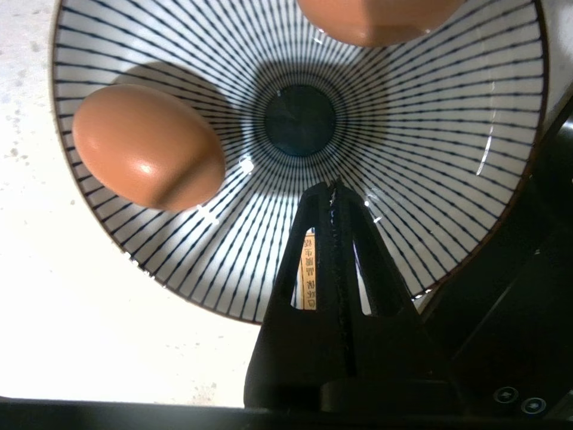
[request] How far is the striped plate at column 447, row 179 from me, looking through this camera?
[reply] That's 0.160 m.
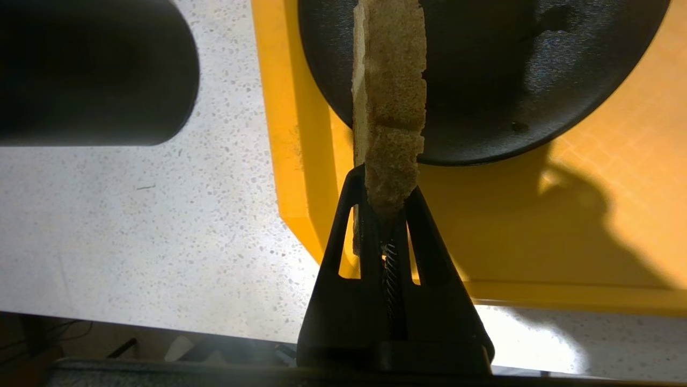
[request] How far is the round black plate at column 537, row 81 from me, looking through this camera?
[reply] That's 0.197 m.
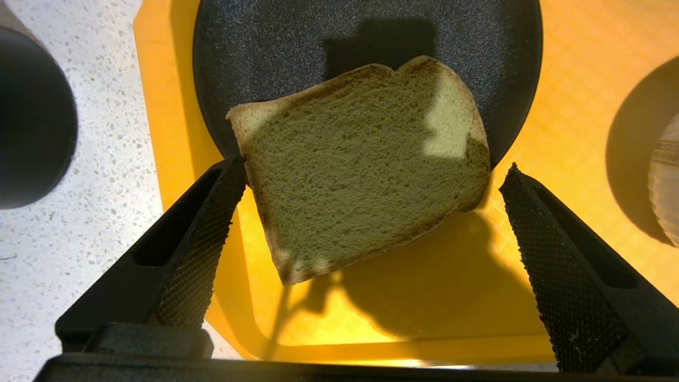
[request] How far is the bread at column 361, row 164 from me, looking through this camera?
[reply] That's 0.190 m.
